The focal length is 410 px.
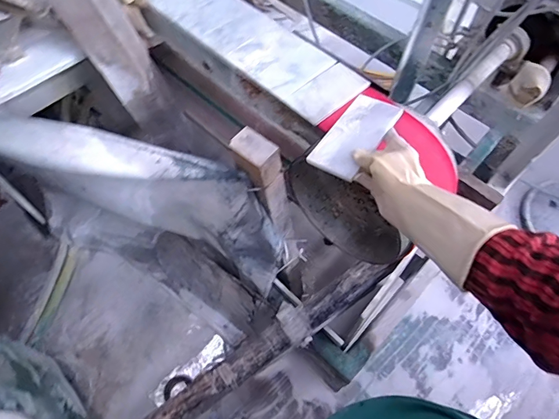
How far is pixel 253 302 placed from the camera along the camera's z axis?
3.535 ft

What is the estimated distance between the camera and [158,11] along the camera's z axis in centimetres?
78.1

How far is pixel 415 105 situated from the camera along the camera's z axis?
118.2cm

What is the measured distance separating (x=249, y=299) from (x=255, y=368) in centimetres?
24.2

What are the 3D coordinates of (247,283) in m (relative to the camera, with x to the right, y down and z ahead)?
(-0.084, 0.190, 1.062)

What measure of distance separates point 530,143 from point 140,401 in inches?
50.39

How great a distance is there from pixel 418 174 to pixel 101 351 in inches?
41.58

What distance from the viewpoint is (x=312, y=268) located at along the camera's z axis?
4.394 feet

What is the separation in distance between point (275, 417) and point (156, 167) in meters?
0.78

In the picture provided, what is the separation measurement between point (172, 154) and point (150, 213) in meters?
0.31

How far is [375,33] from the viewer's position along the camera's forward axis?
122.2 centimetres

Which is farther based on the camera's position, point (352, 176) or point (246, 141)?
point (246, 141)

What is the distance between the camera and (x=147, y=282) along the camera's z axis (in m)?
1.27

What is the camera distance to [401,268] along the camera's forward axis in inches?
34.60

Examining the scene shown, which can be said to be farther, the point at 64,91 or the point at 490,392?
the point at 490,392

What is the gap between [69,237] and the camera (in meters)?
1.28

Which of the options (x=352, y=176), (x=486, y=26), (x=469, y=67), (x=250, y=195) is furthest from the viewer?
(x=486, y=26)

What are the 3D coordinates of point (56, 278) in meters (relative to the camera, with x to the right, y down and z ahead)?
(-0.677, 0.206, 1.230)

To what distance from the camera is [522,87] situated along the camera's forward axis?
3.125 feet

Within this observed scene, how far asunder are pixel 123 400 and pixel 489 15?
1.37 metres

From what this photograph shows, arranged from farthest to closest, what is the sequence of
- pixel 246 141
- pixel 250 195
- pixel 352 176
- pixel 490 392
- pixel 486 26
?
1. pixel 490 392
2. pixel 486 26
3. pixel 250 195
4. pixel 246 141
5. pixel 352 176

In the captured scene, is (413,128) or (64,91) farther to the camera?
(64,91)

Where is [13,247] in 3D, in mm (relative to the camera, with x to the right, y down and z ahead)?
(-867, 122, 1318)
